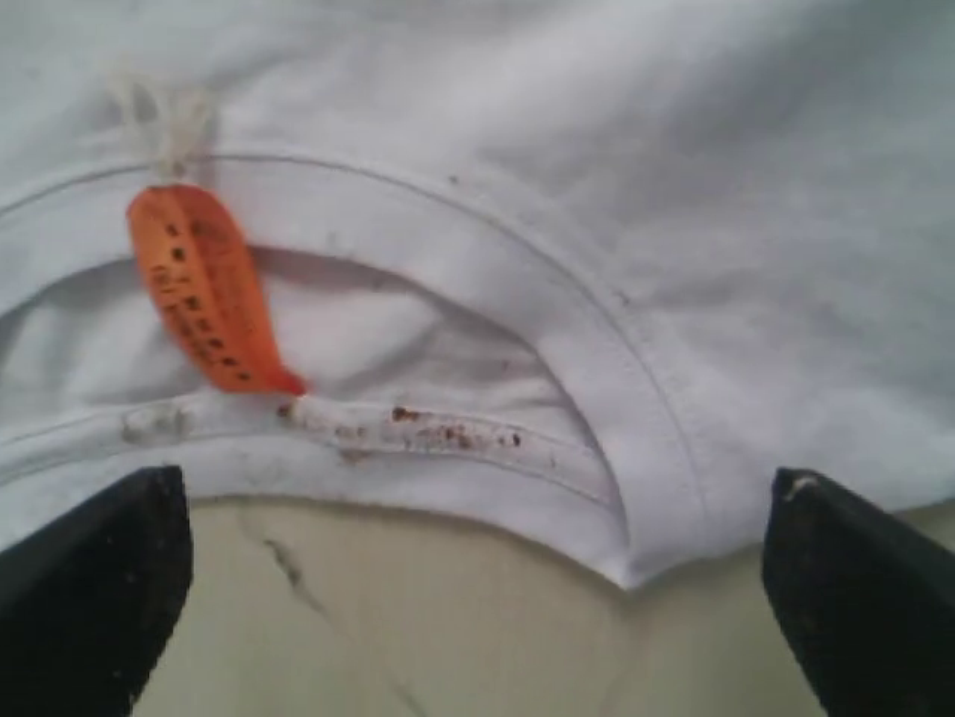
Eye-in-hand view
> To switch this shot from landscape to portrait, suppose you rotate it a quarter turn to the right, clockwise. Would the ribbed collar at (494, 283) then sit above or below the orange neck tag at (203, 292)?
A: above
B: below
B
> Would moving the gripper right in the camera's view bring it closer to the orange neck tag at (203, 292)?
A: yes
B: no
B
